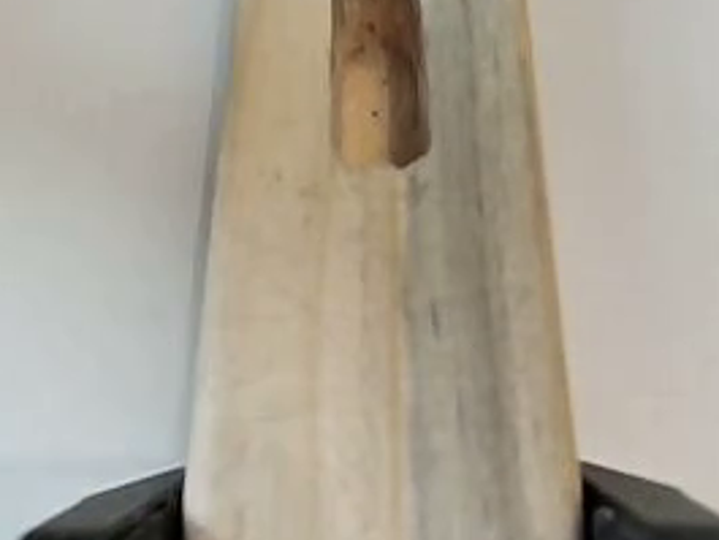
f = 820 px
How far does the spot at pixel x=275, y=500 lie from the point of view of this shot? 8.3 cm
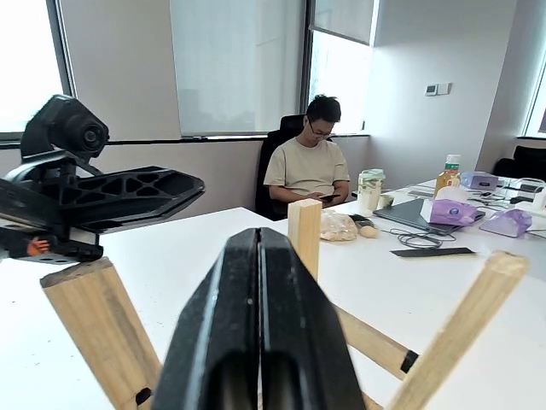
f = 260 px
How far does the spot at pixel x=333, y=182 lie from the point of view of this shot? 145.2 cm
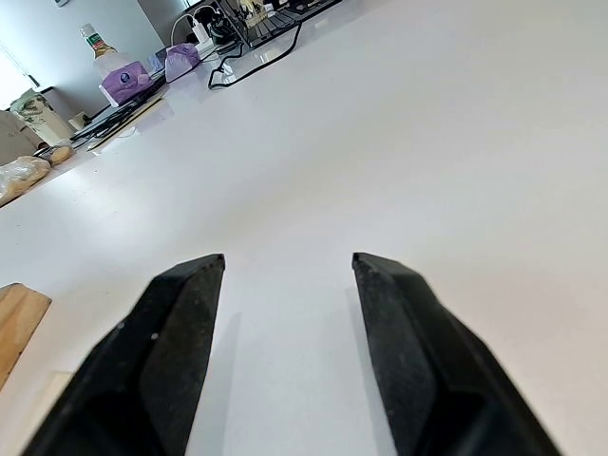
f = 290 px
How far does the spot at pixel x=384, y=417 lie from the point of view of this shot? 7.1 cm
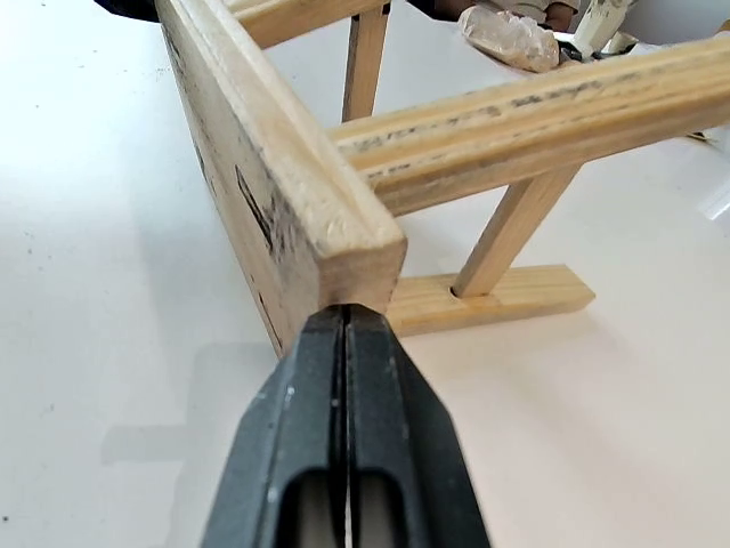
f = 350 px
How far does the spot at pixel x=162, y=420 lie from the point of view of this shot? 16.8 cm
